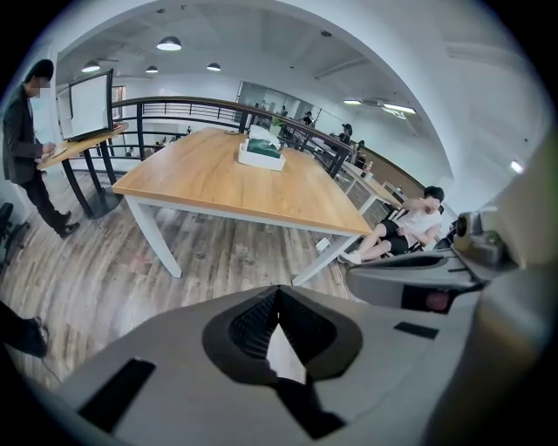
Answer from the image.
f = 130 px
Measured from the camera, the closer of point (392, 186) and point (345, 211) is point (345, 211).
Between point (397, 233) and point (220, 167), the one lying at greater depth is point (397, 233).
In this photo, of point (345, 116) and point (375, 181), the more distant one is point (345, 116).
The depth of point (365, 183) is 1.5 meters.
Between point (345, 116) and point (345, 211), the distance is 6.3 meters.
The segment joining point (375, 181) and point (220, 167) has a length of 2.3 meters.
